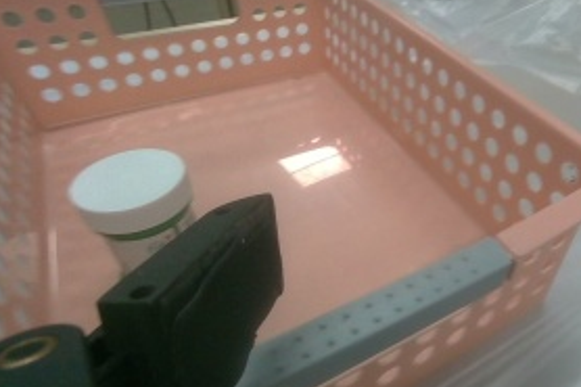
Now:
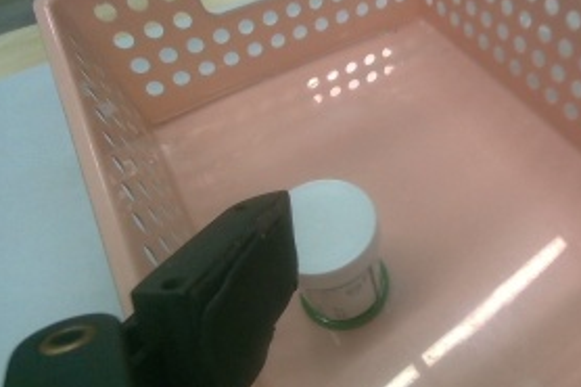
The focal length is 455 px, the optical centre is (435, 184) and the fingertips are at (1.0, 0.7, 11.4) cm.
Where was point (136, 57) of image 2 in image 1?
[37, 64]
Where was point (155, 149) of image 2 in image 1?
[37, 149]
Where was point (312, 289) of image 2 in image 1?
[115, 237]
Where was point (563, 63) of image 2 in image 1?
[417, 99]
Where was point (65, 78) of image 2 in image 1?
out of view
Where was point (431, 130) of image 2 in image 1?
[305, 154]
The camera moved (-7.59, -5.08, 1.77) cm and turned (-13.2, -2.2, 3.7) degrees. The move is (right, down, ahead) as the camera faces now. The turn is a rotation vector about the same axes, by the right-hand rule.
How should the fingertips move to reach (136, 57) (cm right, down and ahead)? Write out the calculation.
Same point in image 1: (37, 64)
Lens distortion: small
Corrected for the turn = (37, 64) rotated by (13.2, 2.2, -3.7) degrees = (24, -23)
Disparity in x = 24 - 136 = -112 px
Pixels from centre = 24 - 435 = -411 px
Depth = (focal length * move right - pixels from centre * move ahead) / disparity = (455 * (-7.59) - (-411) * 1.77) / (-112) = (-3453.45 - (-727.47)) / (-112) = -2725.98 / (-112) = 24.3 cm
Right of the camera ~ -16.1 cm
Down from the camera ~ -6.9 cm
From the fingertips = (right, down, depth) - fingertips = (-16.1, -6.9, 24.3) - (1.0, 0.7, 11.4) = (-17.1, -7.6, 12.9) cm
Would closing now pinch that exact spot? no
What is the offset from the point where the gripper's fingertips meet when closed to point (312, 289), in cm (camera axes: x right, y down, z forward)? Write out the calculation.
Same point in image 1: (115, 237)
Lens distortion: small
Corrected for the turn = (115, 237) rotated by (13.2, 2.2, -3.7) degrees = (143, 151)
Disparity in x = 143 - 312 = -169 px
Pixels from centre = 143 - 435 = -292 px
Depth = (focal length * move right - pixels from centre * move ahead) / disparity = (455 * (-7.59) - (-292) * 1.77) / (-169) = (-3453.45 - (-516.84)) / (-169) = -2936.61 / (-169) = 17.4 cm
Right of the camera = (x - centre x) * depth / focal length = (312 - 435) * 17.4 / 455 = -4.7 cm
Down from the camera = (y - centre y) * depth / focal length = (289 - 184) * 17.4 / 455 = 4.0 cm
From the fingertips = (right, down, depth) - fingertips = (-4.7, 4.0, 17.4) - (1.0, 0.7, 11.4) = (-5.7, 3.3, 6.0) cm
Would closing now pinch that exact spot? no
